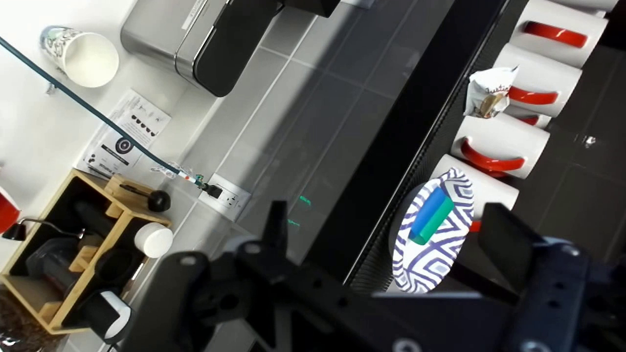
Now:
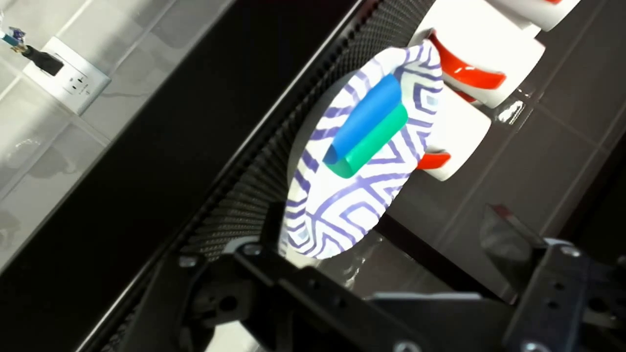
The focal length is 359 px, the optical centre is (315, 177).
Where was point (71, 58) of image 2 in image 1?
[226, 185]
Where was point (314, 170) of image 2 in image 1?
[404, 244]
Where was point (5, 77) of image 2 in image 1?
[188, 204]
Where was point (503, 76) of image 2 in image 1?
[522, 159]
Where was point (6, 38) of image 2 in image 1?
[196, 182]
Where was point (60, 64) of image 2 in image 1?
[221, 190]
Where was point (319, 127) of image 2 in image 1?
[403, 223]
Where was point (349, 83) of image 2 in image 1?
[414, 200]
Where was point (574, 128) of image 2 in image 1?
[611, 177]
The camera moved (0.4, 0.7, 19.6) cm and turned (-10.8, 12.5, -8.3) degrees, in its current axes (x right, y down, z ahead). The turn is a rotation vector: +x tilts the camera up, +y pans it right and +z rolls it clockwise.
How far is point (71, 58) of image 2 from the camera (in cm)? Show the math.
Same point in image 1: (226, 185)
Lens distortion: small
Corrected for the turn = (226, 185) rotated by (10.8, -12.5, 8.3) degrees = (139, 94)
Shift in x = 139 - 71 = 68 px
Pixels from centre = 139 - 315 = -176 px
Depth = (focal length × move right - pixels from centre × move ahead) / shift = (359 × 0.4 - (-176) × 19.6) / 68 = (143.6 - (-3449.6)) / 68 = 3593.2 / 68 = 52.8 cm
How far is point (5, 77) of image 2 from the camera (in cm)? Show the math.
Same point in image 1: (188, 204)
Lens distortion: small
Corrected for the turn = (188, 204) rotated by (10.8, -12.5, 8.3) degrees = (91, 108)
Shift in x = 91 - 5 = 86 px
Pixels from centre = 91 - 315 = -224 px
Depth = (focal length × move right - pixels from centre × move ahead) / shift = (359 × 0.4 - (-224) × 19.6) / 86 = (143.6 - (-4390.4)) / 86 = 4534 / 86 = 52.7 cm
